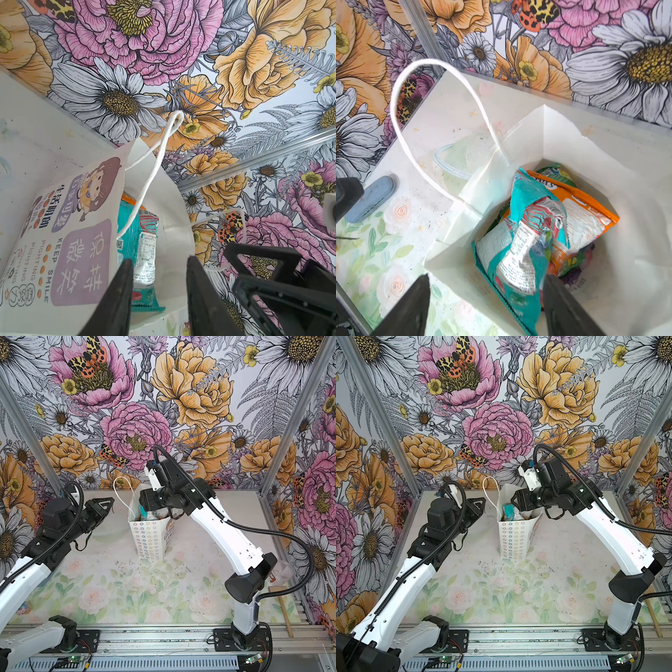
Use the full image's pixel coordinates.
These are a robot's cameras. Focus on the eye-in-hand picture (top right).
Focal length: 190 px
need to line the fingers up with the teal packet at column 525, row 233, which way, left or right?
Right
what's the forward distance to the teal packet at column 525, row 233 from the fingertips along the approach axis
Roughly 3.0 in
